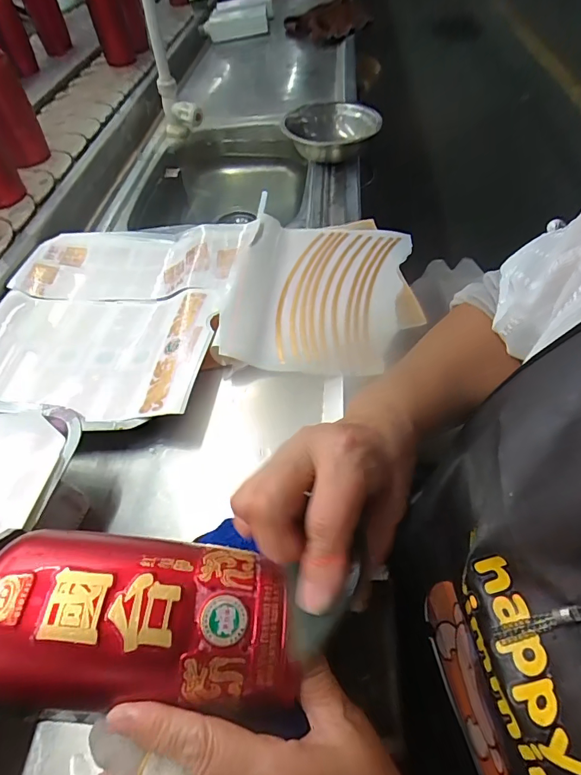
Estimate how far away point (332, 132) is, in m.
0.734
